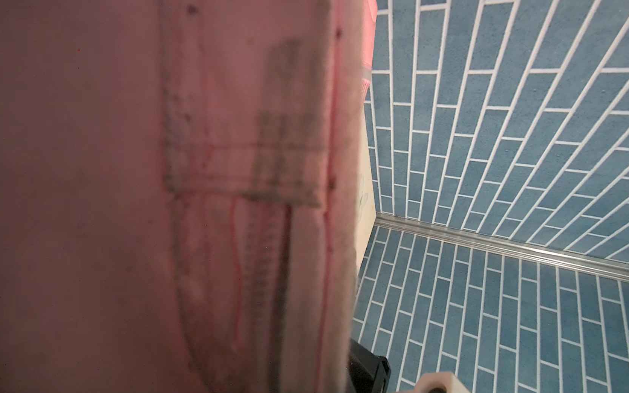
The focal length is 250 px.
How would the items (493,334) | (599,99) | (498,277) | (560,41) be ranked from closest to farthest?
1. (560,41)
2. (599,99)
3. (493,334)
4. (498,277)

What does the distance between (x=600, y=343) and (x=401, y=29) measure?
2.611ft

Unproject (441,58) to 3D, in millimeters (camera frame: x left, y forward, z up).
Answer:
(-210, 433, 211)

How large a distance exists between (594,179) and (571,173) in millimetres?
39

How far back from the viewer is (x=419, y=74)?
46.7cm

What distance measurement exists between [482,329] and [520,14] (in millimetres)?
645

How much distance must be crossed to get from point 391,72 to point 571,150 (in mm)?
352

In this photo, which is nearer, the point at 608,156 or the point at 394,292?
the point at 608,156

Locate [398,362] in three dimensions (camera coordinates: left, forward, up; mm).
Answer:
(-226, 644, -416)

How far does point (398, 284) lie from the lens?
0.76 meters

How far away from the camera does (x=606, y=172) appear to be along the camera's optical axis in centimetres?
46.0

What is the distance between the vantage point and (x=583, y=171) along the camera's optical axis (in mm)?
476

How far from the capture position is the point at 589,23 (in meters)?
0.33

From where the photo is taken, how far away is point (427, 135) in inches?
21.88

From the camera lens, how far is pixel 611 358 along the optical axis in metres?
0.54

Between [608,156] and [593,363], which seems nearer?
[608,156]

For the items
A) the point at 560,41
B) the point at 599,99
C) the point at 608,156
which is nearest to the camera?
the point at 560,41

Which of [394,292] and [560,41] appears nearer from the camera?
[560,41]

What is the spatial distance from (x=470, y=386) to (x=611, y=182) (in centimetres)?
50.3

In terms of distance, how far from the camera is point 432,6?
38.6cm

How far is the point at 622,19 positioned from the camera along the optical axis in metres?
0.32

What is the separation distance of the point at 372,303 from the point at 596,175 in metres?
0.57

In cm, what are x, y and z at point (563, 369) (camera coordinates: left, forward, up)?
(-58.5, 55.1, -37.7)
